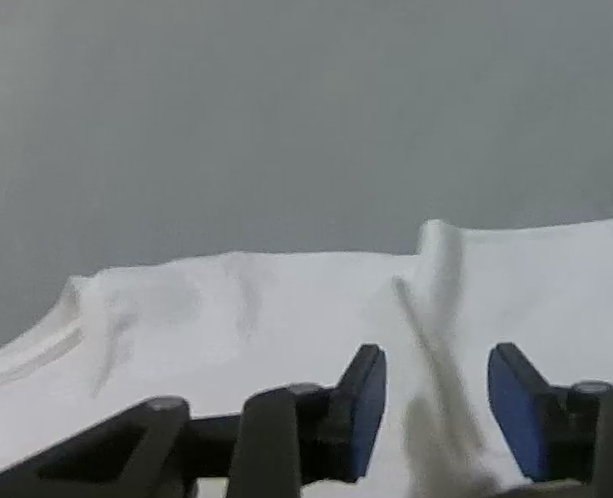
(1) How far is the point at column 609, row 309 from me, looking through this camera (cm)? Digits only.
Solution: 20.7
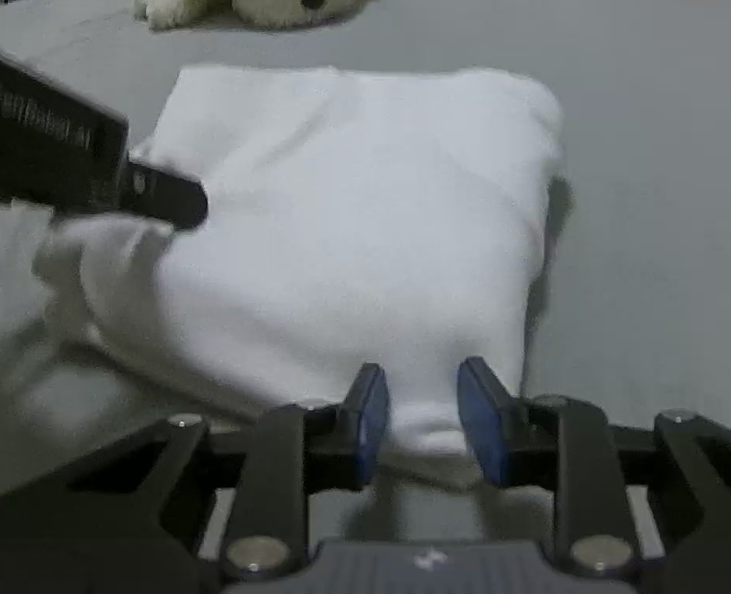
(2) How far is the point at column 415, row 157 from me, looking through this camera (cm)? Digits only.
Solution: 21.0
